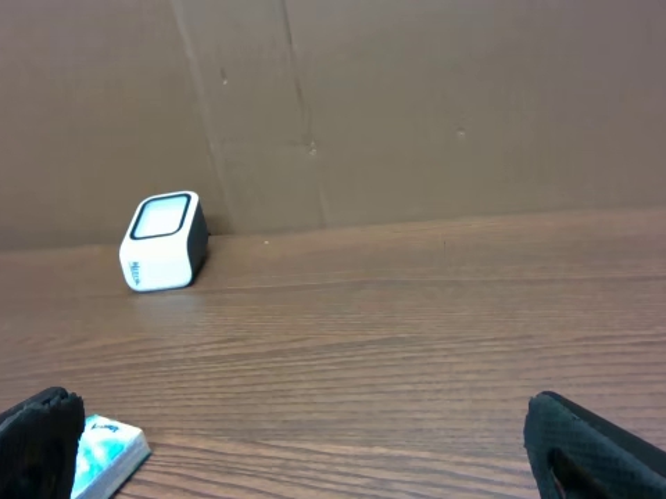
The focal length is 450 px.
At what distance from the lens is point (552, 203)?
23.44 inches

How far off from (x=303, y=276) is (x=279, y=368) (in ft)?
0.53

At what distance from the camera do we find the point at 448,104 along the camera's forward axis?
0.56 m

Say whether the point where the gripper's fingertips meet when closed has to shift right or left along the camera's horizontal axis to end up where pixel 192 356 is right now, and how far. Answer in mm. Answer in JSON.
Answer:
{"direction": "left", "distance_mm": 131}

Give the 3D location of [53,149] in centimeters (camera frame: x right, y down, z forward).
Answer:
(-45.1, -16.2, 70.0)

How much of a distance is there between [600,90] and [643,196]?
148 mm

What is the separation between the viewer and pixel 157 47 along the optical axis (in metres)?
0.59

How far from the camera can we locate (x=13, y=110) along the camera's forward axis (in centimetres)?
68.1

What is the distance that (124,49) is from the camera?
23.64 inches

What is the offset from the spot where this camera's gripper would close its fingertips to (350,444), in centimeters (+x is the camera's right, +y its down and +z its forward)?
(1.6, 10.0, 21.6)

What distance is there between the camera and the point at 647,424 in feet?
0.96

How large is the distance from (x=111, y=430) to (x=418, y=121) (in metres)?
0.48

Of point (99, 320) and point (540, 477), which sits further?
point (99, 320)

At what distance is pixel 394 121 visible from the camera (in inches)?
22.91

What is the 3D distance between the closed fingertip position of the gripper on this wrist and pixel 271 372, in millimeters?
309

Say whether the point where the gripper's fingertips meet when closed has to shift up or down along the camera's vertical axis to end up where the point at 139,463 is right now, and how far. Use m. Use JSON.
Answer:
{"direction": "down", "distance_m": 0.120}

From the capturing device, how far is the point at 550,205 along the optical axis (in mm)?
598

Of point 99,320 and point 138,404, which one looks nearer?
point 138,404

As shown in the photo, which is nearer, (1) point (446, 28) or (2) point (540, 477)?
(2) point (540, 477)

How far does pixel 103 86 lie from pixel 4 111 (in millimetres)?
198

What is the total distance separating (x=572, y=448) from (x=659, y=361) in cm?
32.6

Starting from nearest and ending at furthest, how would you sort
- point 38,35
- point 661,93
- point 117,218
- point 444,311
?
1. point 444,311
2. point 661,93
3. point 38,35
4. point 117,218

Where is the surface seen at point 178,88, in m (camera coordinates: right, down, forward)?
(-0.215, -0.224, 0.612)

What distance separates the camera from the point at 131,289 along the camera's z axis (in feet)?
1.91

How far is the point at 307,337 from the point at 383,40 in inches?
14.28

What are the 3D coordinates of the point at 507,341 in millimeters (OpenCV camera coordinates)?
(145, 77, 383)

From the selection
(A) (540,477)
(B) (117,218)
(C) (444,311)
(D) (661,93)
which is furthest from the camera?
(B) (117,218)
